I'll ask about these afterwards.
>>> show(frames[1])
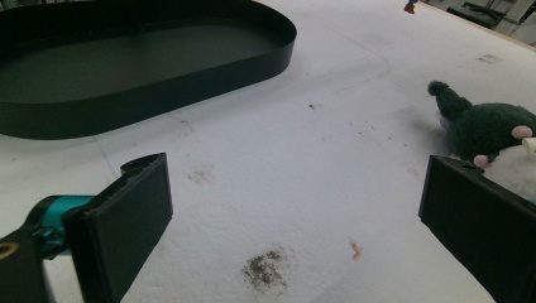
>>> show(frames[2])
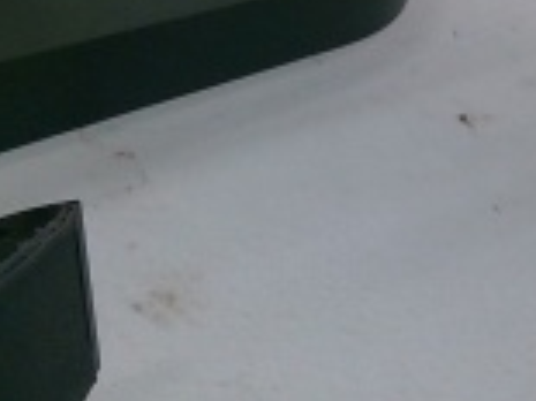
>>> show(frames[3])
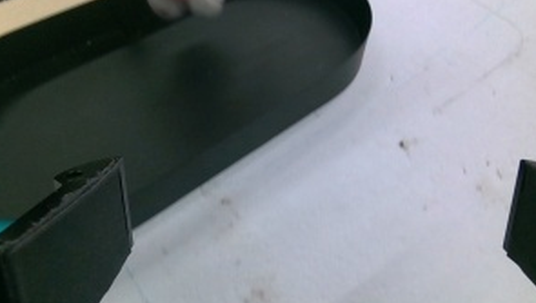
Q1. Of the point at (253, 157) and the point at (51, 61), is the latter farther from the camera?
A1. yes

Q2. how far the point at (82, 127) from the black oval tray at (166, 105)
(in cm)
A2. 5.2

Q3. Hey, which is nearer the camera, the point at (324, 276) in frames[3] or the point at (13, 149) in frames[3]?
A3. point at (324, 276) in frames[3]

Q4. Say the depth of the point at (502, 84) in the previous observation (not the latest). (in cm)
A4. 27.4

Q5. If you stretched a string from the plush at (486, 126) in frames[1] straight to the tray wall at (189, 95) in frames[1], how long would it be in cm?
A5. 22.0

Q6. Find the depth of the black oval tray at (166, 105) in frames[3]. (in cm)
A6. 25.7

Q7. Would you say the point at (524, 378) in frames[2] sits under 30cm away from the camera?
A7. yes

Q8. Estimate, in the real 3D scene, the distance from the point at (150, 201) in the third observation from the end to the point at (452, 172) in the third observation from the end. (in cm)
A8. 8.7

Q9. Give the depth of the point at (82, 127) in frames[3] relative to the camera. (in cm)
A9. 24.5

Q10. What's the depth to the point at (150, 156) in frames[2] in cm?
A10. 22.1

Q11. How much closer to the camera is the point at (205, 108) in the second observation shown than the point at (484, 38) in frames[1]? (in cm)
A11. 29.5

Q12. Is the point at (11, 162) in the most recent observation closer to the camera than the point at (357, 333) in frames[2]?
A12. no

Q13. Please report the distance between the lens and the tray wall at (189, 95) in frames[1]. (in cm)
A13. 22.0

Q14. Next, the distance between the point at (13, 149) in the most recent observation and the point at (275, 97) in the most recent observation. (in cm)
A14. 16.2

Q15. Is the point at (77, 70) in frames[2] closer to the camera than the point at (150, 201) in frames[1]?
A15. no

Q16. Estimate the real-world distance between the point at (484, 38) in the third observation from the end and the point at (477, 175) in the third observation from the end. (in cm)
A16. 63.2

